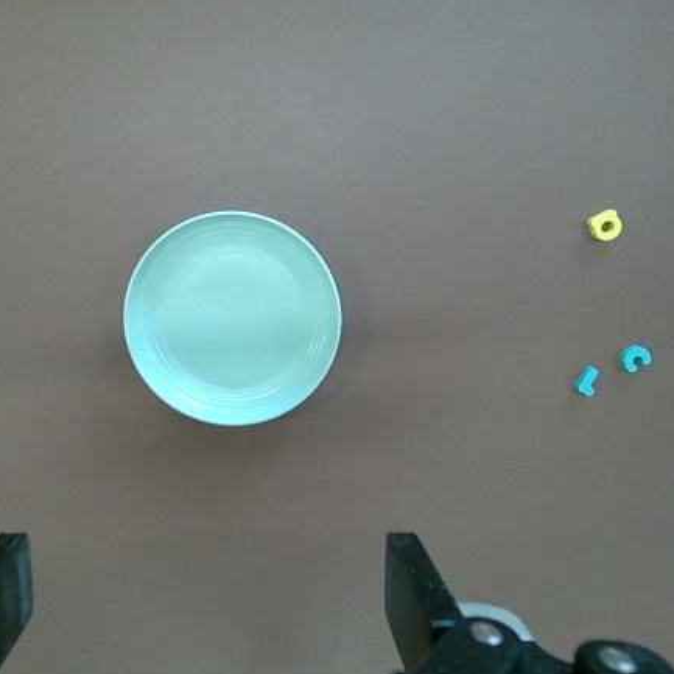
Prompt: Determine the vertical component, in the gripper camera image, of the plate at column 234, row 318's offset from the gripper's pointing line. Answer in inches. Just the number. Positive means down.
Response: -1.0

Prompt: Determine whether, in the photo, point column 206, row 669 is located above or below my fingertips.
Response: below

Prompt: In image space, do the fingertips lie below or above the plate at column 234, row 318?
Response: below

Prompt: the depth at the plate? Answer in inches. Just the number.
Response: 22.4

